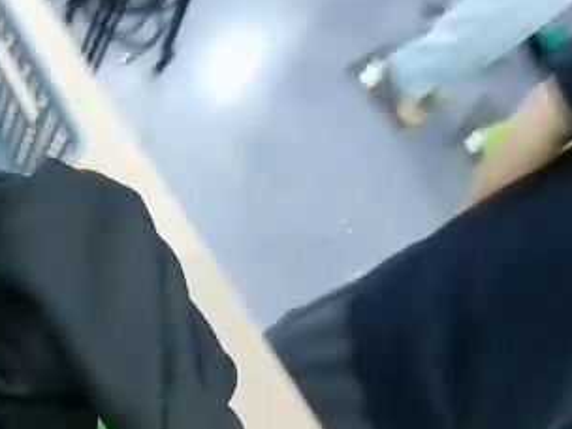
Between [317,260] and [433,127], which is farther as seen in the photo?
[433,127]

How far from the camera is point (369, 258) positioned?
77.46 inches

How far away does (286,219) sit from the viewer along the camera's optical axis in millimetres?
1890

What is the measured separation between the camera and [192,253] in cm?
64.3

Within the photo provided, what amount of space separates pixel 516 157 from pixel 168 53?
1.36m

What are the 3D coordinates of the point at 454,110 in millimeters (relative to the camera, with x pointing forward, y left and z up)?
(2513, -636, 395)

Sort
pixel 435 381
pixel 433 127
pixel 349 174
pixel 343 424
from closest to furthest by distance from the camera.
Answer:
pixel 435 381 → pixel 343 424 → pixel 349 174 → pixel 433 127

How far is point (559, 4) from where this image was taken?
1.78 metres

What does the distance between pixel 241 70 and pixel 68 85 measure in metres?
1.44

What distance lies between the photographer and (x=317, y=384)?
2.763 feet

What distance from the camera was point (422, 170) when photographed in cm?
226.2

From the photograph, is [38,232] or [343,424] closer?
[38,232]

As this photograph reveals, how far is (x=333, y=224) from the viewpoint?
1.96 meters

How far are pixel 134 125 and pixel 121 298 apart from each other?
1726 millimetres

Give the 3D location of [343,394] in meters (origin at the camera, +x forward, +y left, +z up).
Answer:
(0.814, -0.073, -0.217)

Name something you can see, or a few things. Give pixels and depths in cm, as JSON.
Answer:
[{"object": "person", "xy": [563, 285], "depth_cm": 58.1}]

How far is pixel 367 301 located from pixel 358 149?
1.39 meters

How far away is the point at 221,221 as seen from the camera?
178.2 cm
